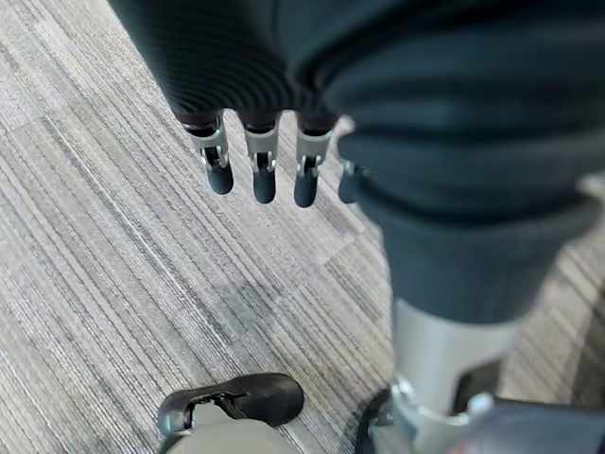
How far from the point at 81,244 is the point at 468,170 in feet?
1.62

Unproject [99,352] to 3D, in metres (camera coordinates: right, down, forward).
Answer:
(-0.266, 0.137, 0.378)

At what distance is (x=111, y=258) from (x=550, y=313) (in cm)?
69.1

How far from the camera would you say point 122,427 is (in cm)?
36.0

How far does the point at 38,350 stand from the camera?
0.37 metres

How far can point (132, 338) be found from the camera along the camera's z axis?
389 millimetres

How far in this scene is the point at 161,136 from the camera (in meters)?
0.47

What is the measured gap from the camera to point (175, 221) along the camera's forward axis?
1.440 ft

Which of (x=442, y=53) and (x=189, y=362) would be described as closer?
(x=442, y=53)

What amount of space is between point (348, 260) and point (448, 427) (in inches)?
13.62

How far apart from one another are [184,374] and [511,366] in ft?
1.58

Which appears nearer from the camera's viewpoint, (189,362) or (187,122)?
(187,122)

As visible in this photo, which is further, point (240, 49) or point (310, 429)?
point (310, 429)

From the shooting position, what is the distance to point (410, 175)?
0.06 m

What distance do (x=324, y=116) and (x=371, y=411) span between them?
42.6cm

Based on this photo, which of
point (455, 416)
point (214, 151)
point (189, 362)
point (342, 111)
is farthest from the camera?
point (189, 362)

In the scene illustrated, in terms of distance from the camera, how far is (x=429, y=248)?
0.200 ft

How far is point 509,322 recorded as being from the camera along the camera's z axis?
0.228 feet

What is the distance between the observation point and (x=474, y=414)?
0.404 ft

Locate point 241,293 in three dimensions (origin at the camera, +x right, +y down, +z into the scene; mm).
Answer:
(-98, 72, 428)

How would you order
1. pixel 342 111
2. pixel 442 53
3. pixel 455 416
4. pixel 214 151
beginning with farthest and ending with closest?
pixel 214 151 → pixel 455 416 → pixel 342 111 → pixel 442 53

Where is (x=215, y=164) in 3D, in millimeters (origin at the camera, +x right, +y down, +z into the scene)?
(-56, -47, 175)

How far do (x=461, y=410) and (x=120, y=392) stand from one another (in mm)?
405
